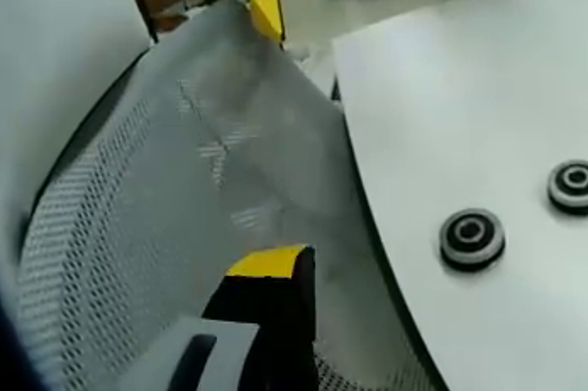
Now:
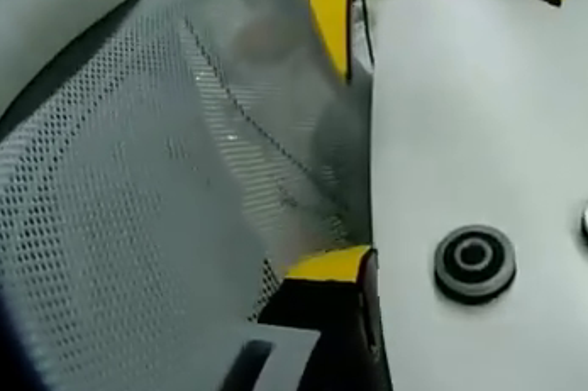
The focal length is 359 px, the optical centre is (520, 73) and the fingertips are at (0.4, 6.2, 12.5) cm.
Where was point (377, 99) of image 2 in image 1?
[351, 122]
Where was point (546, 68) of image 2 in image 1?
[491, 75]
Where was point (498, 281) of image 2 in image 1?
[493, 248]
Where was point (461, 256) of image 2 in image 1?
[461, 233]
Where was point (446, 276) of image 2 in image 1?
[450, 250]
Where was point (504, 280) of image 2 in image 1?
[497, 246]
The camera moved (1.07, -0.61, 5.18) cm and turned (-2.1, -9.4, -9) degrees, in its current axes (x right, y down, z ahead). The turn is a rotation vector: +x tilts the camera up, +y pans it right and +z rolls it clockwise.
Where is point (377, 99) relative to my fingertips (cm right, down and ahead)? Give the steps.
Same point in image 1: (351, 122)
Lens distortion: too large to triangulate
Estimated depth ≈ 31.3 cm
Right of the camera ≈ -13.3 cm
Down from the camera ≈ 2.4 cm
Offset = (right, down, depth) - fingertips = (-13.3, 2.4, 31.3) - (0.4, 6.2, 12.5) = (-13.7, -3.8, 18.8) cm
Between the fingers? no
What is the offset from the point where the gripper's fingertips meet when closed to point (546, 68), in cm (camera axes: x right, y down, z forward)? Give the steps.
Same point in image 1: (491, 75)
Lens distortion: small
Without the rotation = (491, 75) rotated by (2.1, 9.4, 9) degrees = (551, 62)
Shift in y = 62 - 68 = -6 px, too small to triangulate
Estimated depth ≈ 34.7 cm
Right of the camera = (x - centre x) · depth / focal length = (546 - 520) · 34.7 / 359 = 2.5 cm
Down from the camera = (y - centre y) · depth / focal length = (68 - 73) · 34.7 / 359 = -0.5 cm
Offset = (right, down, depth) - fingertips = (2.5, -0.5, 34.7) - (0.4, 6.2, 12.5) = (2.1, -6.7, 22.2) cm
Between the fingers? no
